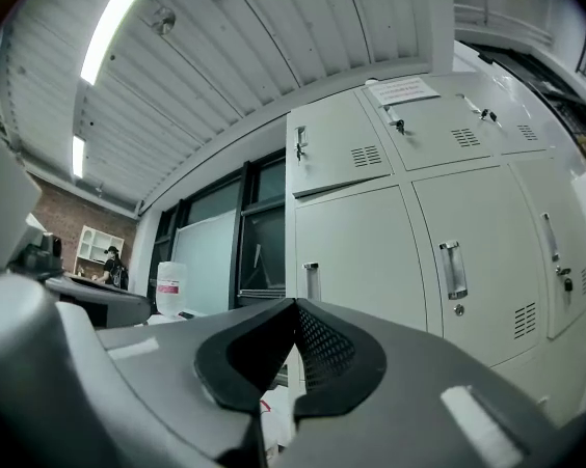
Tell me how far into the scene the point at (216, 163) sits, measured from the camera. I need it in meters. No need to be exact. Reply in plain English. About 1.8 meters from the camera.
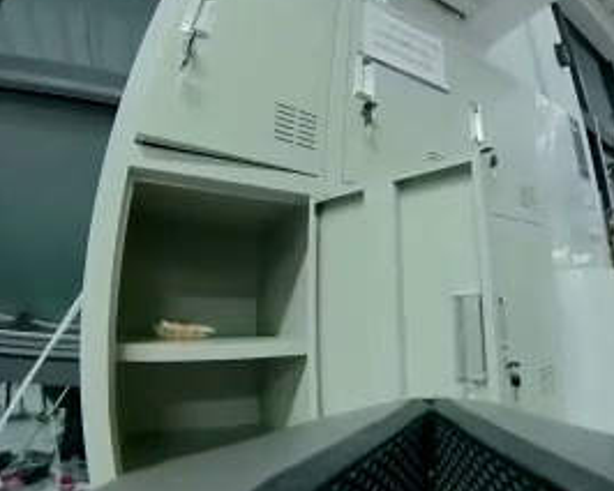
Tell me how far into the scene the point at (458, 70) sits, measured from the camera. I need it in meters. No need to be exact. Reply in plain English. About 0.7 meters from the camera.
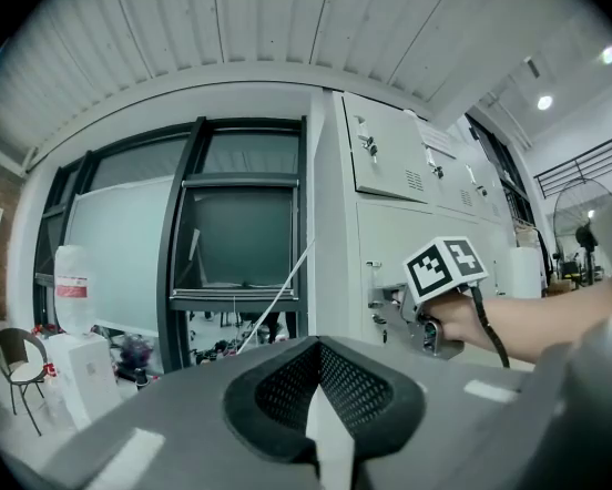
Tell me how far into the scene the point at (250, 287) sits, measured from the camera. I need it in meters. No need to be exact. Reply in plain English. About 1.1 meters from the camera.
